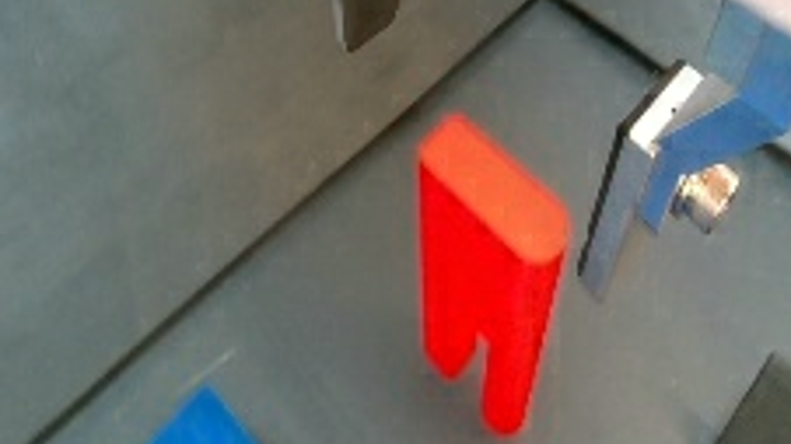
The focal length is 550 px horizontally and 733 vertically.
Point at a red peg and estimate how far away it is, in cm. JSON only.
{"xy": [491, 239], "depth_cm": 16.8}
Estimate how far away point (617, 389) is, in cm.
24.9
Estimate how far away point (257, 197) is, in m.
0.277
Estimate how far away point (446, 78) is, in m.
0.343
